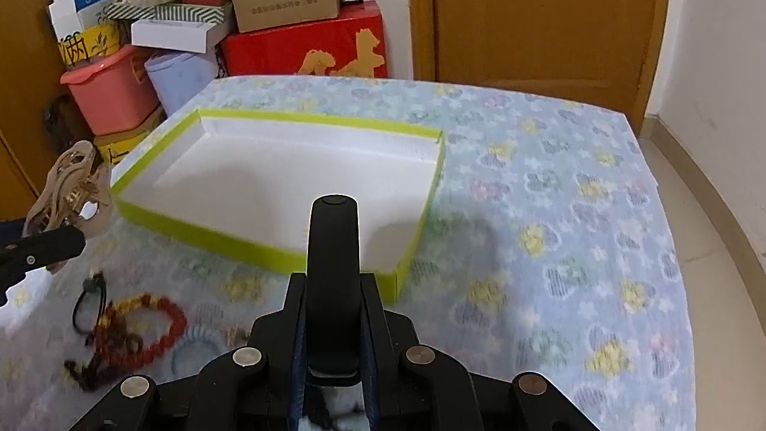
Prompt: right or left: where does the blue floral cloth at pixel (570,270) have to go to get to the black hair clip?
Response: Left

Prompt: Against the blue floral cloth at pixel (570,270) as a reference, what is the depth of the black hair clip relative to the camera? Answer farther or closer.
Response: Closer

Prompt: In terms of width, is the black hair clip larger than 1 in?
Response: No

